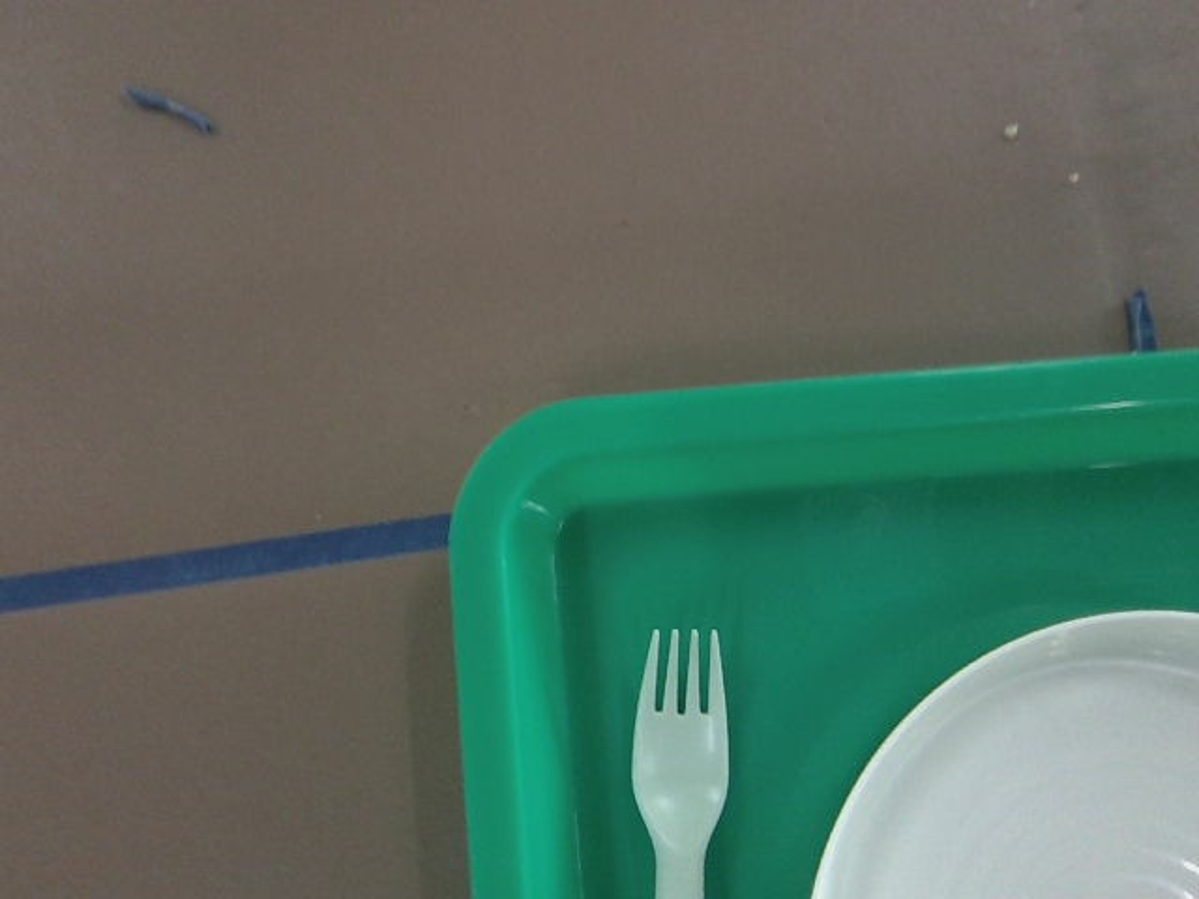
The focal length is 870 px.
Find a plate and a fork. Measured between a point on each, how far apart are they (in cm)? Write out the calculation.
Plate: pixel (1038, 778), depth ≈ 23.0 cm
Fork: pixel (680, 744), depth ≈ 23.6 cm
Gap across the image ≈ 9.5 cm
Depth gap = 23.6 − 23.0 = 0.6 cm
Total distance = √(gap across the image² + depth gap²) = √(9.5² + 0.6²) = 9.5 cm
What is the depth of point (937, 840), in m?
0.23
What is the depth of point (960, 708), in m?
0.23
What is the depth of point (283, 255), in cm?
26.0
